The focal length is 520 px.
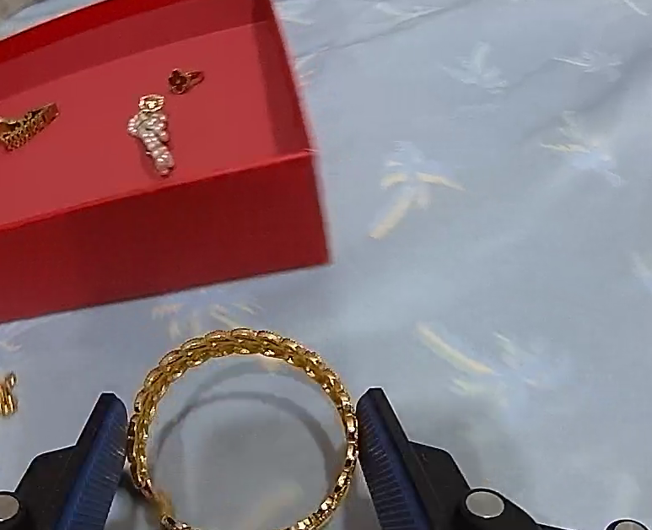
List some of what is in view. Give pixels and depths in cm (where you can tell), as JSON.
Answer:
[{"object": "red tray", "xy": [104, 266], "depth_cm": 17.5}, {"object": "gold chain bangle", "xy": [240, 452]}]

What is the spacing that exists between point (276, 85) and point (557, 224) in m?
0.168

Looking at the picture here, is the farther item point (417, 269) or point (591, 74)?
point (591, 74)

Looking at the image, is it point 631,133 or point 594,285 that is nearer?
point 594,285

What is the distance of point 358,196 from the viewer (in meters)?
0.215

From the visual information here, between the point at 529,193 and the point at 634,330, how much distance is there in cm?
7.2

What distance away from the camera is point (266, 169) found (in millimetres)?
156

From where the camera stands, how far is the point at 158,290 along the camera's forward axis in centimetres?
18.8

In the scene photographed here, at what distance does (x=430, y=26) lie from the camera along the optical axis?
0.300 meters

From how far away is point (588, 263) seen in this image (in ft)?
0.583

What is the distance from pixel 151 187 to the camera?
0.507 ft

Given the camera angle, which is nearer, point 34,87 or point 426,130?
point 426,130

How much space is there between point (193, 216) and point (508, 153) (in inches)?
5.59

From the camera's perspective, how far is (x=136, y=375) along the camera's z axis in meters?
0.168

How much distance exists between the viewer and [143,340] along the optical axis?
0.177m

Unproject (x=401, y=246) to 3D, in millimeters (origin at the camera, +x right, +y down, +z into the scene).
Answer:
(28, -7, 194)

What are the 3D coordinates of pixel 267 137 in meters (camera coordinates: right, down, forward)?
(-0.027, -0.061, 0.247)

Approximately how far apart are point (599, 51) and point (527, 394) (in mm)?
248
